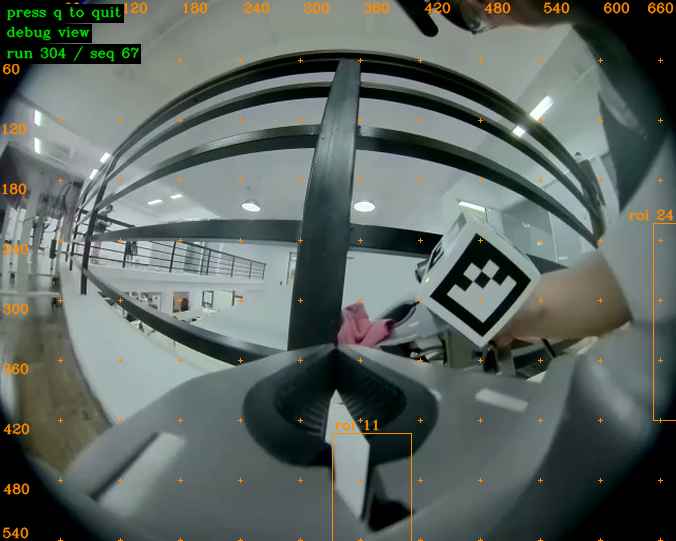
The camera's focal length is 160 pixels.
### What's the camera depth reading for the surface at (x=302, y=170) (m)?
3.81

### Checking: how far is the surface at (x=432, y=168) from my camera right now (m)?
2.27

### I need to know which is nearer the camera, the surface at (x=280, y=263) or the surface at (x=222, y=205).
surface at (x=222, y=205)

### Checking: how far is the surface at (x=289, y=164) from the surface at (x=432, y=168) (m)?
3.26

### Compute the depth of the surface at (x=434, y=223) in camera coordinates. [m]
2.88

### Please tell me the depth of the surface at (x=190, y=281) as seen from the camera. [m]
3.16

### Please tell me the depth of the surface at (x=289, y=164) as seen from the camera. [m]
3.56

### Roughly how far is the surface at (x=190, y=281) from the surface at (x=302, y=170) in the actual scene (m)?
4.03

